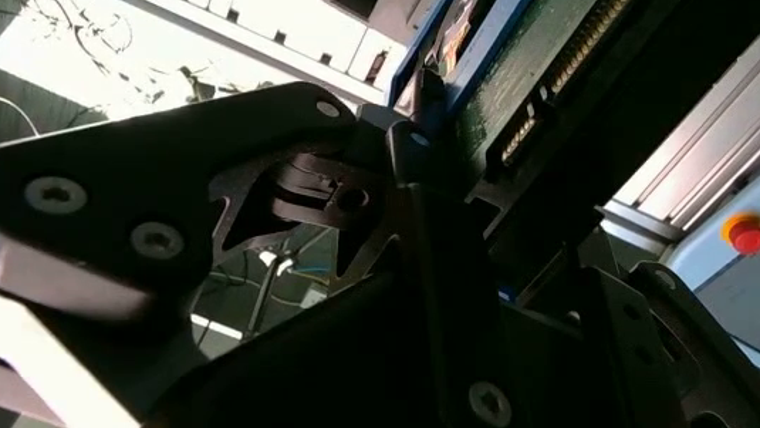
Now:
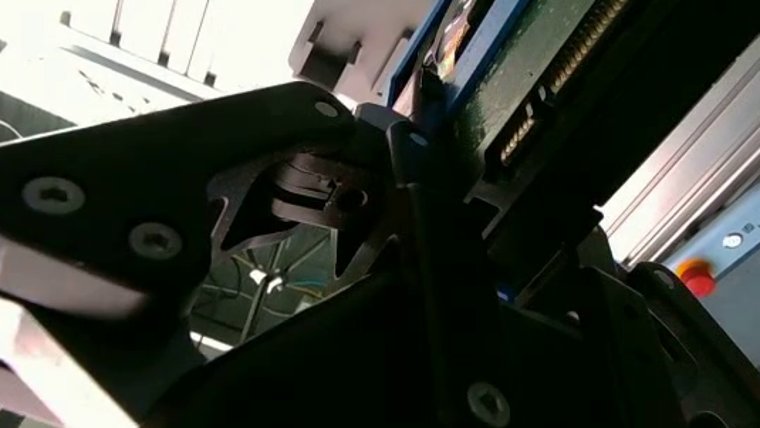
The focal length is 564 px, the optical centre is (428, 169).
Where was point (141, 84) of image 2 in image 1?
[159, 20]
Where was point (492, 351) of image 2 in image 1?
on the gripper
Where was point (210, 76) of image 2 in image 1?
[233, 12]
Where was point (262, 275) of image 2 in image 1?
[272, 256]
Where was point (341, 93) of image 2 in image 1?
[374, 28]
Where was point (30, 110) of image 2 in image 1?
[35, 90]
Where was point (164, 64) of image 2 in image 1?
out of view
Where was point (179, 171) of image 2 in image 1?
on the gripper
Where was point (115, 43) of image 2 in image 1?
out of view
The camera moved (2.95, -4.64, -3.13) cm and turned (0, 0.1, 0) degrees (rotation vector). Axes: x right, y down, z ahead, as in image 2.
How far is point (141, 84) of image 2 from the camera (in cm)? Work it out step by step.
Match in image 1: (159, 20)
Lens distortion: small
With the camera's turn undone = (159, 20) rotated by (0, -0.1, 0) degrees = (158, 20)
Parallax in y = 20 - 84 = -64 px
Pixels from centre = 20 - 169 = -149 px
Depth = (focal length * move down - pixels from centre * move ahead) / parallax = (564 * (-4.64) - (-149) * (-3.13)) / (-64) = (-2616.96 - 466.37) / (-64) = -3083.33 / (-64) = 48.2 cm
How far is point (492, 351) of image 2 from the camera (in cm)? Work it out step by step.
Match in image 1: it moves with the camera, so can't triangulate
Estimated depth ~ 7.6 cm
